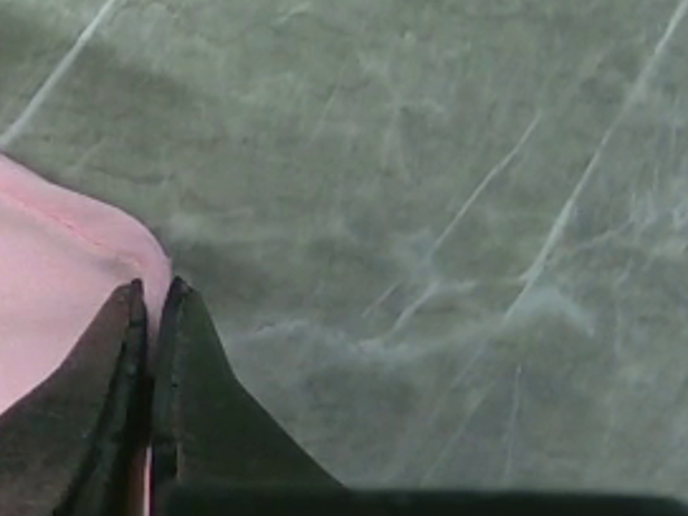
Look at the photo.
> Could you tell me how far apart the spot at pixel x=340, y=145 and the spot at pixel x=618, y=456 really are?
10.5 centimeters.
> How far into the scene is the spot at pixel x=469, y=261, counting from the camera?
24.1 centimeters.
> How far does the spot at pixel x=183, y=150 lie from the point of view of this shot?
21.5 centimeters.
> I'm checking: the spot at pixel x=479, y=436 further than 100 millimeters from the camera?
Yep.
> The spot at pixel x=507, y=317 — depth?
24.5 centimeters.
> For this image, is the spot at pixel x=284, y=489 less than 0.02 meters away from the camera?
Nope.
